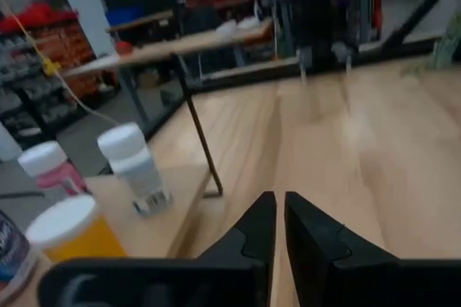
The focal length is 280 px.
- Which direction word would mislead someone about where the cap @ (44, 156) is relative to the white bottle @ (123, 146), right or left?
= right
- Wedging a spacer between the white bottle @ (123, 146) and the cap @ (44, 156), should it be placed just left or right of the cap @ (44, 156) in the image?
= right
